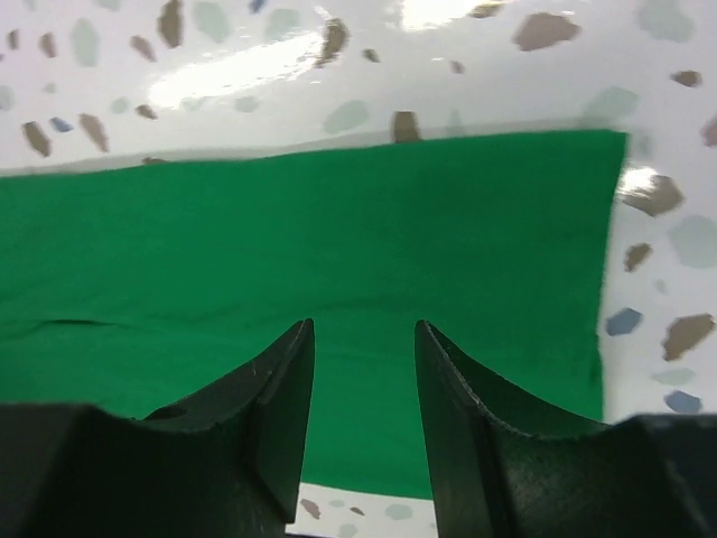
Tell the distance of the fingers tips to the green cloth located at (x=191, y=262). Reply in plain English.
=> Measured from the fingertips, the green cloth located at (x=191, y=262) is 13.3 centimetres away.
